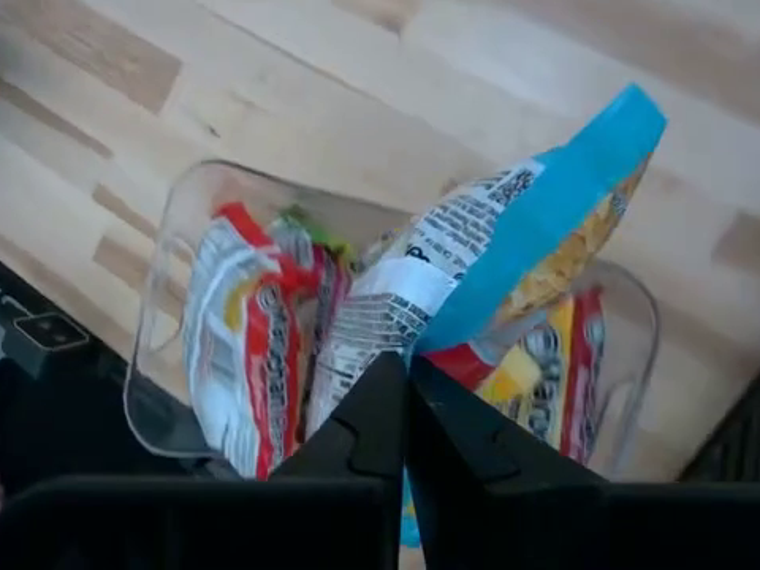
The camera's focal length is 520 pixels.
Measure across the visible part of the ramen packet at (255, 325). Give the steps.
Real size ≈ 13.6 cm
Edge pixels: (218, 450), (288, 216)
Apparent size = sqrt((288 - 218)^2 + (450 - 216)^2) = 244 px
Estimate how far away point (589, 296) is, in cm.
25.3
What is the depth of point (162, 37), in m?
0.40
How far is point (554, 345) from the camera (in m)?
0.26
